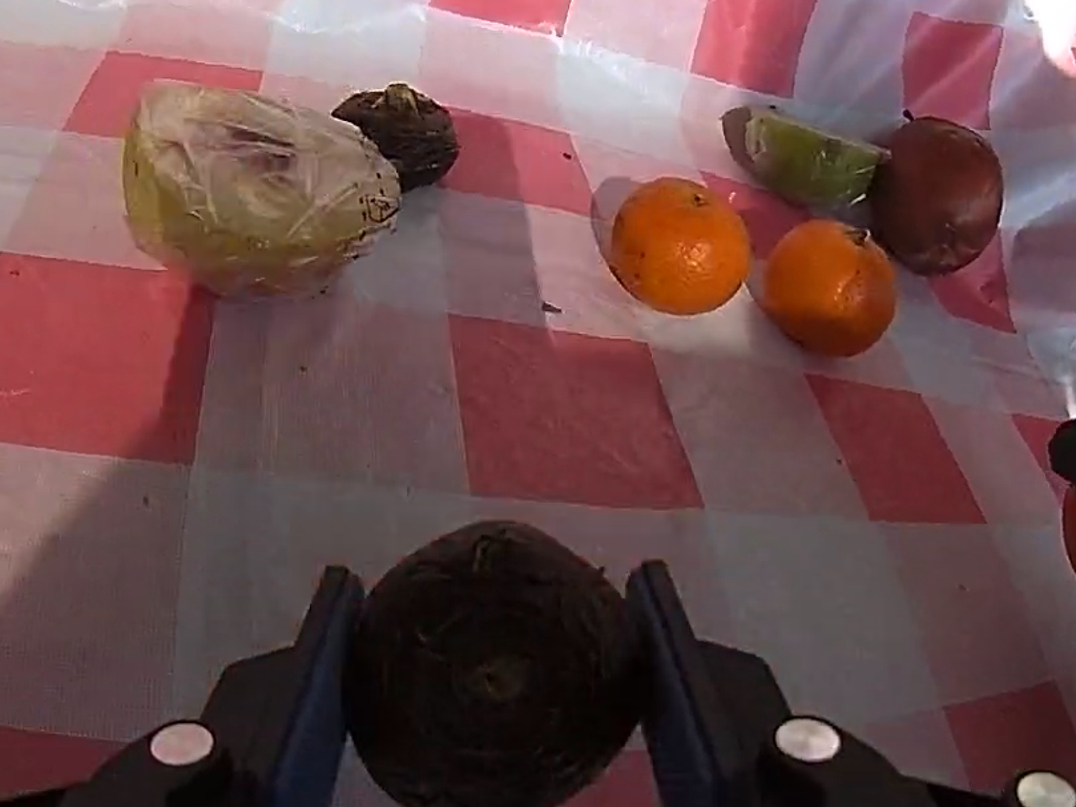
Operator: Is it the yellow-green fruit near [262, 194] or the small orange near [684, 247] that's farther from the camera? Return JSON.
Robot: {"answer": "small orange"}
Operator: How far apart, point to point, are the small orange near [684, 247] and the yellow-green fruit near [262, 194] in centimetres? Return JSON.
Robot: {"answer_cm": 11.7}
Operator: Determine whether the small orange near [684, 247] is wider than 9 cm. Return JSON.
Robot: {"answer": false}
